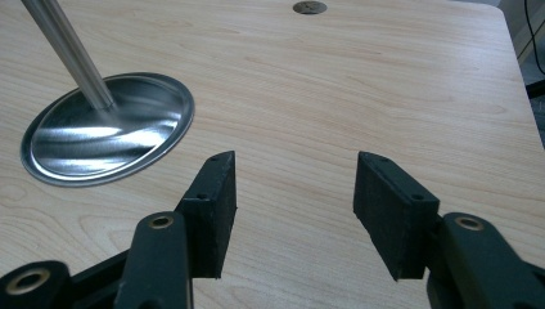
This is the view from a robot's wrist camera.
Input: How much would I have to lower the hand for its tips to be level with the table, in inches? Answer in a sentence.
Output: To bring its tips level with the table, the hand must descend 3.0 inches.
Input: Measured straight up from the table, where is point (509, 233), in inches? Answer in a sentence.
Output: Measured up from the table, point (509, 233) is at 0.0 inches.
